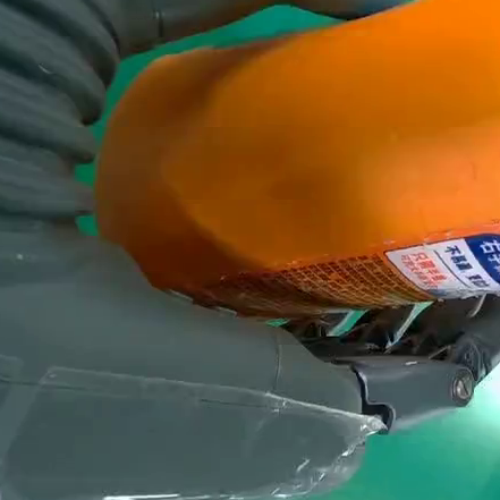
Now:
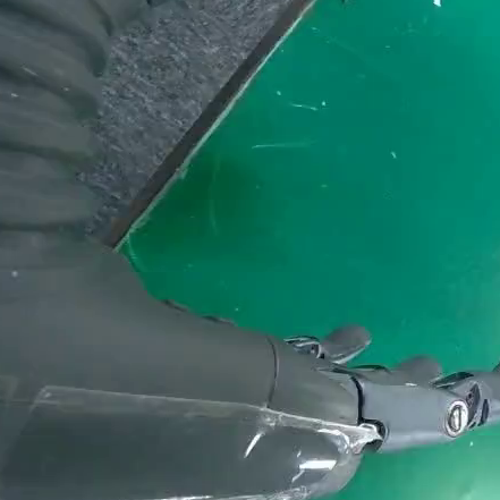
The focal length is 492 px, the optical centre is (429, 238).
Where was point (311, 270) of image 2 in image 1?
out of view
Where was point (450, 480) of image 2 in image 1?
out of view
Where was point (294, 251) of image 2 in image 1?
out of view
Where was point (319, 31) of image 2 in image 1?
out of view
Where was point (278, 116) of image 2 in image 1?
out of view
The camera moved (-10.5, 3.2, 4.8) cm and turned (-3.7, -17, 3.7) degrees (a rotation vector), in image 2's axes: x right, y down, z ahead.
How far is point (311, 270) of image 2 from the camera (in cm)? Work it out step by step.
Same point in image 1: out of view, so can't triangulate
Estimated depth ≈ 19.5 cm
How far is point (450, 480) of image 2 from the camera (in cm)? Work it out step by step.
Same point in image 1: out of view, so can't triangulate
Estimated depth ≈ 25.9 cm
